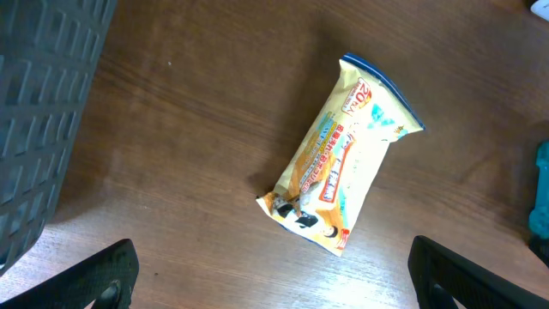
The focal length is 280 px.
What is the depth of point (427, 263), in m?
0.085
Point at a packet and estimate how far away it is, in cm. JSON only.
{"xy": [313, 202], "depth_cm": 29.5}
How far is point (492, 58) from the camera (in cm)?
36.5
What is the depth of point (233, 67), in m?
0.315
